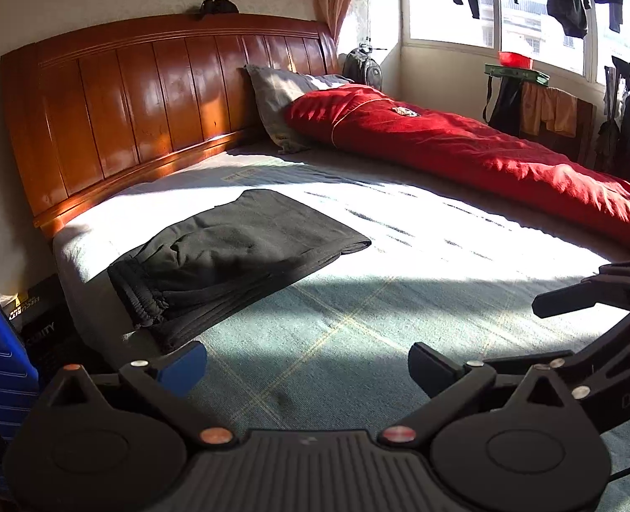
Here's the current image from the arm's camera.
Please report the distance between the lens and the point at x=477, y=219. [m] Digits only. 0.610
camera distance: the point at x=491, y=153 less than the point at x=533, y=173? No.
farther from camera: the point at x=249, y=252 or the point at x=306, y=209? point at x=306, y=209
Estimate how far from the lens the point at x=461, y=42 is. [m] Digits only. 1.755
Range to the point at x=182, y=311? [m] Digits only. 0.351
